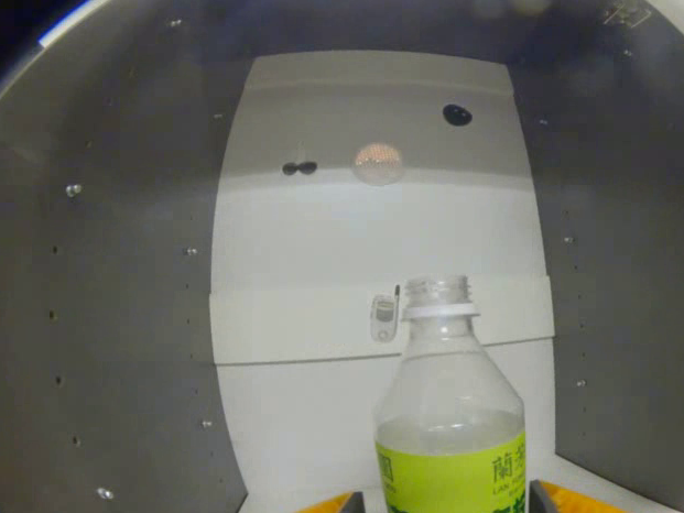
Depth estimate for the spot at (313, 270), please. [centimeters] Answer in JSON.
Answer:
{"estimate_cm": 35.1}
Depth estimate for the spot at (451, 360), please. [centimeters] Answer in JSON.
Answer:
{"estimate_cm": 11.4}
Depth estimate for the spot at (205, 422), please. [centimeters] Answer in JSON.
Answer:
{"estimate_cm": 27.3}
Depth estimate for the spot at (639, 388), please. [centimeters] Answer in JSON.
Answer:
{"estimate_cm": 18.5}
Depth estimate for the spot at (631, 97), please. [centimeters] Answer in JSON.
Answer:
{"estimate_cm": 18.8}
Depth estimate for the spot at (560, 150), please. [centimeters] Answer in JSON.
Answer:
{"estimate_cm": 30.6}
